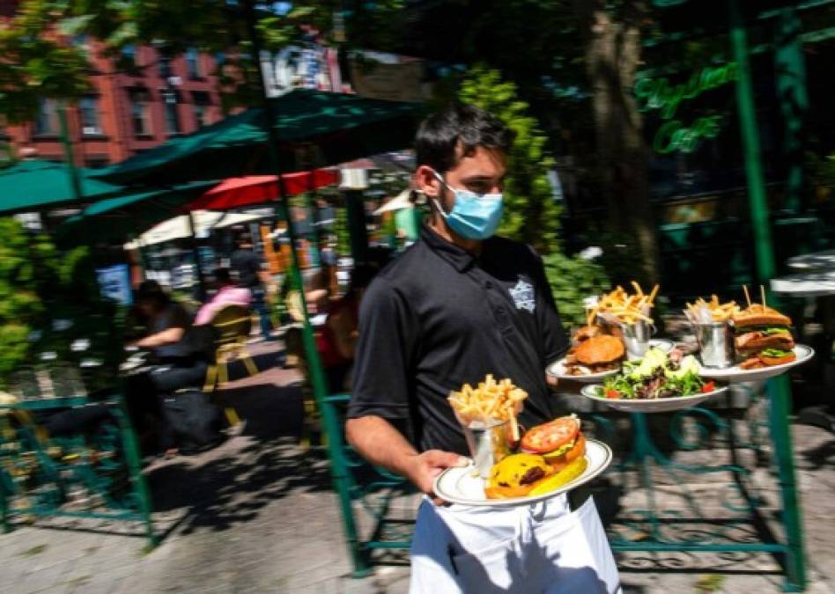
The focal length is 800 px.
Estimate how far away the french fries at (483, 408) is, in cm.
183.4
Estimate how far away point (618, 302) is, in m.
2.50
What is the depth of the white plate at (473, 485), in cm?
178.7
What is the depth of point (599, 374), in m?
2.44
